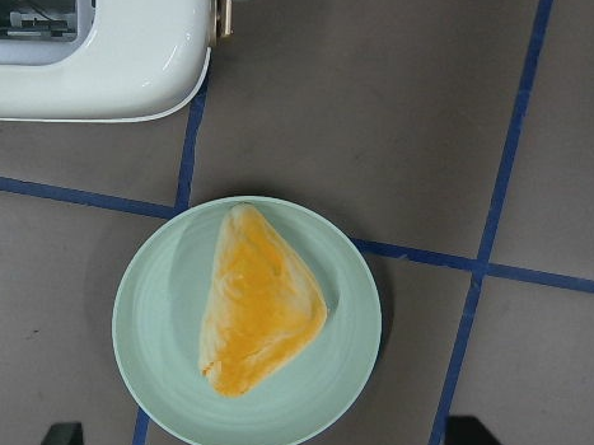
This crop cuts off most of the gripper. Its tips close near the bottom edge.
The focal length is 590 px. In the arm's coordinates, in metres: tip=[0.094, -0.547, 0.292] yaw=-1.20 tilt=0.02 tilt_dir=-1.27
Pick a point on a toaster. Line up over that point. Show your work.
Toaster: at (99, 27)
Spot straight below the gripper: (226, 269)
Gap right in the image ≈ -0.061 m
Gap up in the image ≈ 0.135 m
Image right, in the arm's axes = (cos(yaw), sin(yaw)) = (cos(-1.20), sin(-1.20)) = (0.362, -0.932)
Image up, in the arm's axes = (-sin(yaw), cos(yaw)) = (0.932, 0.362)
Move = gap right · image right + gap up · image up = -0.061 · (0.362, -0.932) + 0.135 · (0.932, 0.362) = (0.104, 0.106) m
Goal = tip + move = (0.094, -0.547) + (0.104, 0.106) = (0.198, -0.441) m
Length of the move = √(0.104² + 0.106²) = 0.148 m
Lined up to begin with (within 0.02 m)? 0.148 ≥ 0.02, so no
